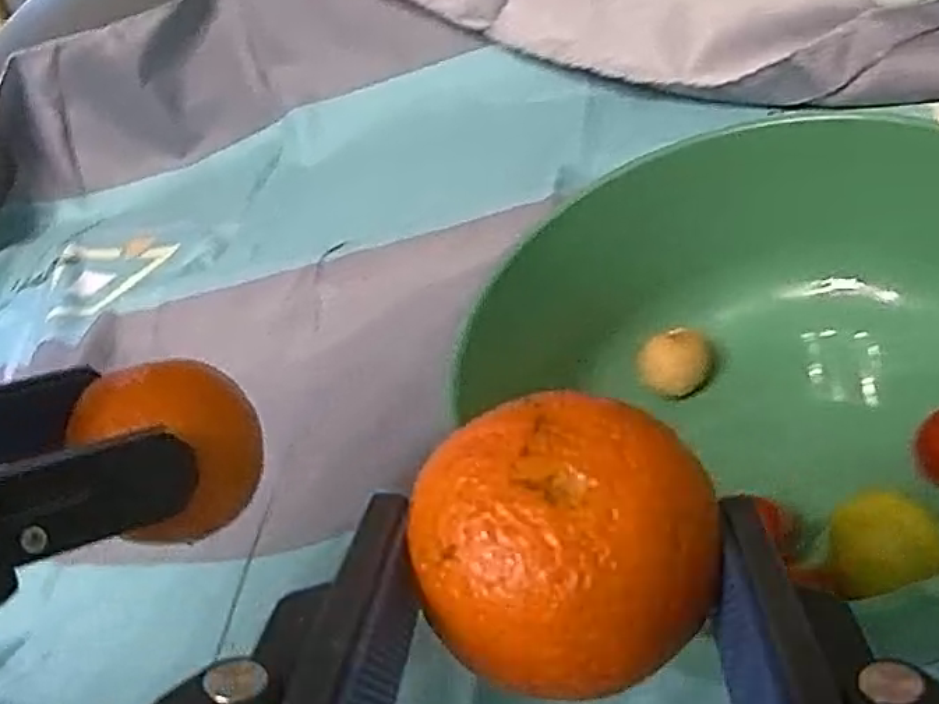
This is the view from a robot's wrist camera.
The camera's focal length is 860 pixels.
Prompt: In the picture, is the green bowl at (x=872, y=271) further left or further right than the orange at (x=562, y=516)?
Response: right

Prompt: is the orange at (x=562, y=516) less than 7 cm across
True or false?
Response: true

Prompt: is the orange at (x=562, y=516) down or up from the green bowl at (x=872, y=271) in the photo? one word answer
Response: down

Prompt: The green bowl at (x=872, y=271) is fixed. To meet it, should the orange at (x=562, y=516) go farther from the camera or closer to the camera? Reply with one of those two words.
Response: farther

